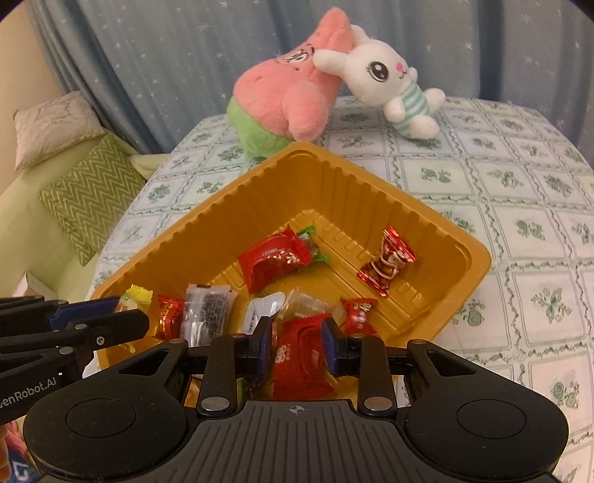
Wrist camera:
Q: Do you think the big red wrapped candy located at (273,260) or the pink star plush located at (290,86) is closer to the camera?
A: The big red wrapped candy.
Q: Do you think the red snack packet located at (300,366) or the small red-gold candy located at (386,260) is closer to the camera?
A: The red snack packet.
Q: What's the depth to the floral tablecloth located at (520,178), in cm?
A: Roughly 26.5 cm.
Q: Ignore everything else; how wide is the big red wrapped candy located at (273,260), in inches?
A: It measures about 1.4 in.
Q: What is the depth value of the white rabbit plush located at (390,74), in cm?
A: About 28.3 cm.
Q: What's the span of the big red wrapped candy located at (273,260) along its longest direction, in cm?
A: 6.3 cm, roughly.
